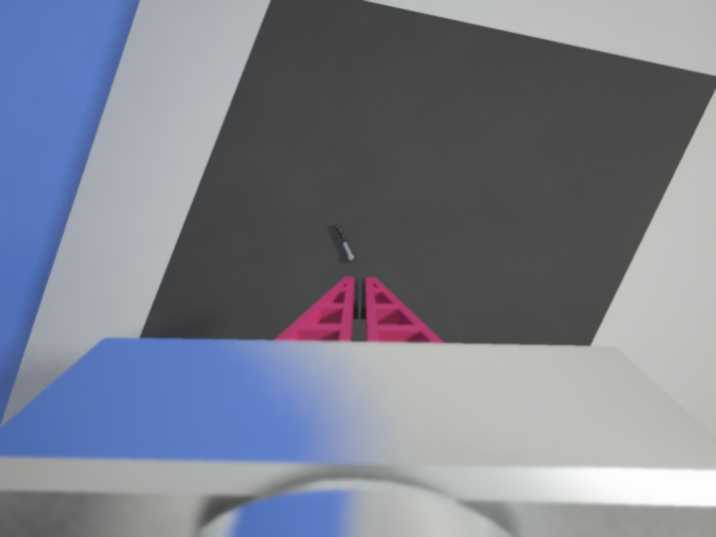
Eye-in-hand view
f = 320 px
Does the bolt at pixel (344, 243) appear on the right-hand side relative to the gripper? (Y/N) N
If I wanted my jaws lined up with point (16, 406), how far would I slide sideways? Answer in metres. With respect to the gripper tips, the lateral displacement of point (16, 406) is 0.349 metres left.
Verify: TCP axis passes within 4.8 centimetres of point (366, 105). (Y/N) N
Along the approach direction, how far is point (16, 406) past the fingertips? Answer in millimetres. To be level with point (16, 406), the gripper must still advance 97 millimetres.
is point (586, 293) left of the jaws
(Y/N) N
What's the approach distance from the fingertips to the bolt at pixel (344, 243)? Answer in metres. Moving straight along its axis, the tool tip reaches the level of the bolt at pixel (344, 243) after 0.091 metres.
